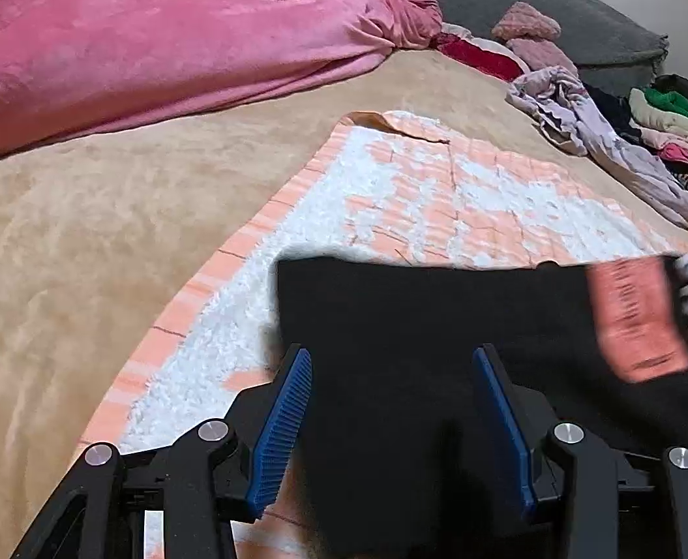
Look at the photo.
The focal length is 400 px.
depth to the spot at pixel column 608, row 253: 42.5 centimetres
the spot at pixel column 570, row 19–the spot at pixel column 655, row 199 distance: 134.4 centimetres
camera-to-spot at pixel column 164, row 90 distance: 39.1 centimetres
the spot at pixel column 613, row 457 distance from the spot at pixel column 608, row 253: 46.3 centimetres
